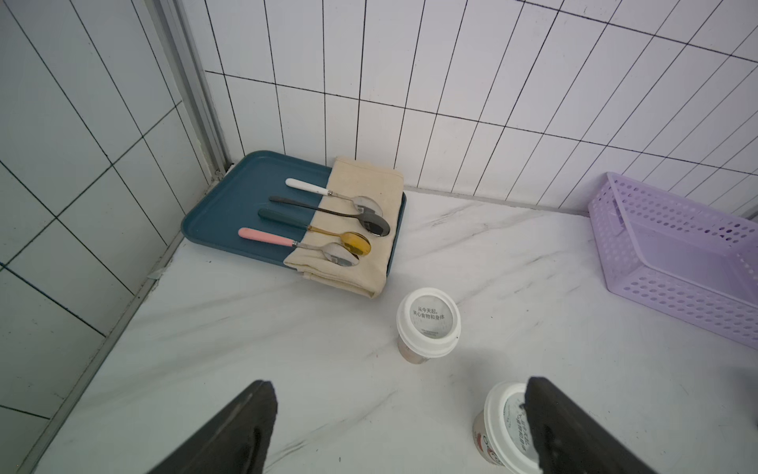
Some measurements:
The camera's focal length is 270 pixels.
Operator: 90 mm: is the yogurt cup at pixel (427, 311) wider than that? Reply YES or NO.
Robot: NO
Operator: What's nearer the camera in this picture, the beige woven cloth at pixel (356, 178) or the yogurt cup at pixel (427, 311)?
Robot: the yogurt cup
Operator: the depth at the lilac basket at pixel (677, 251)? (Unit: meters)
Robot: 0.571 m
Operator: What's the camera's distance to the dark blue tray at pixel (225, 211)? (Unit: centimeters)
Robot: 41.9 cm
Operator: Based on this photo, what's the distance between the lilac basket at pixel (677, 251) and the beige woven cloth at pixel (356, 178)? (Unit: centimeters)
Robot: 69.6 cm
